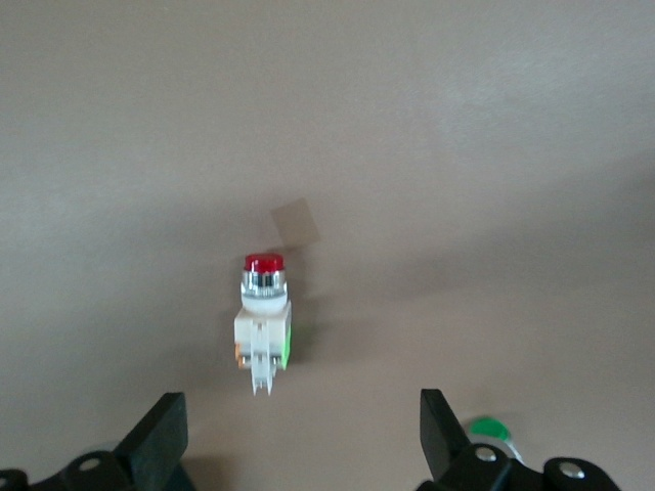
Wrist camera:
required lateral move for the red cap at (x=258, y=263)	Left.
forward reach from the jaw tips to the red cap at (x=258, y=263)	8 centimeters.
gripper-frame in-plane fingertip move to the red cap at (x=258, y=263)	Left: 3 centimeters, up: 5 centimeters.
